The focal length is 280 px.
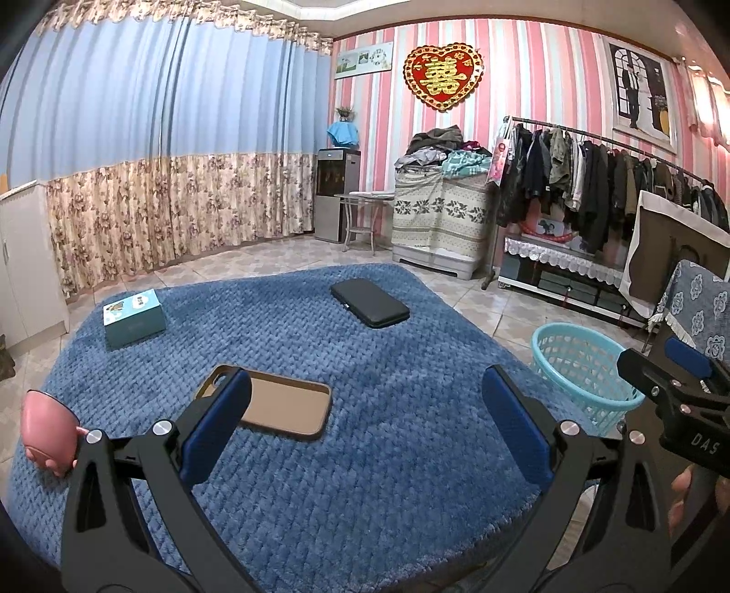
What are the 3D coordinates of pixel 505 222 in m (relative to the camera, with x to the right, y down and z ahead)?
(0.988, -0.476, 1.772)

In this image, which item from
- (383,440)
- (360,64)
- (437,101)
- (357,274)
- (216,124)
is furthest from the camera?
(360,64)

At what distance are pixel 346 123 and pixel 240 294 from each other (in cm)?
282.2

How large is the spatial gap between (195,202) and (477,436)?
8.598ft

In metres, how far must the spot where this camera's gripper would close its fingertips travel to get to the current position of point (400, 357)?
0.26

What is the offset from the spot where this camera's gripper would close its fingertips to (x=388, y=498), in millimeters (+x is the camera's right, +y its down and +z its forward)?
(19, 136, 55)

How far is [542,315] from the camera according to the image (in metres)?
1.62

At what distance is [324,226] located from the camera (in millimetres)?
3034

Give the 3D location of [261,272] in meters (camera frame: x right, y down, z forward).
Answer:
(-0.790, -0.142, 2.064)

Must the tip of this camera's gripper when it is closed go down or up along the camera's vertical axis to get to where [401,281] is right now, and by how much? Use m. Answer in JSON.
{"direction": "up", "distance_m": 0.054}

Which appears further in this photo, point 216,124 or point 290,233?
point 290,233

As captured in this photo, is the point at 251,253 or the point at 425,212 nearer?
the point at 425,212

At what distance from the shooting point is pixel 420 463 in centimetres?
22.0

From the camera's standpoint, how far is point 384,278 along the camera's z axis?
606 mm

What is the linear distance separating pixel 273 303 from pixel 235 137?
2.44 m

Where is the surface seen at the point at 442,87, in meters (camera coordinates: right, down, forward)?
(0.748, -1.948, 2.115)

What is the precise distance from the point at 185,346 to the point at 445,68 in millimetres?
2980

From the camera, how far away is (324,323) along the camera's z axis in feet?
1.45

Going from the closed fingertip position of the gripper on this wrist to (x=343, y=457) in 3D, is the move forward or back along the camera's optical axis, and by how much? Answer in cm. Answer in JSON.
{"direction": "forward", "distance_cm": 9.3}

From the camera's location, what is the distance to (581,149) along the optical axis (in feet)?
4.44

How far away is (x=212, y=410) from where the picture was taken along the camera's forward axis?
7.5 cm

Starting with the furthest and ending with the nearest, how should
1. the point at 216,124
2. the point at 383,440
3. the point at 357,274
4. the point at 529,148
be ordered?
1. the point at 216,124
2. the point at 529,148
3. the point at 357,274
4. the point at 383,440

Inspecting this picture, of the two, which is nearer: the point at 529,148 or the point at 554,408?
the point at 554,408

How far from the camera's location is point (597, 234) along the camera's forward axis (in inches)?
55.03

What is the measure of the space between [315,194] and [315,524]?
3179 mm

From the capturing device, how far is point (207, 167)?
6.743 feet

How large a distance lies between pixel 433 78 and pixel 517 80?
2.728 ft
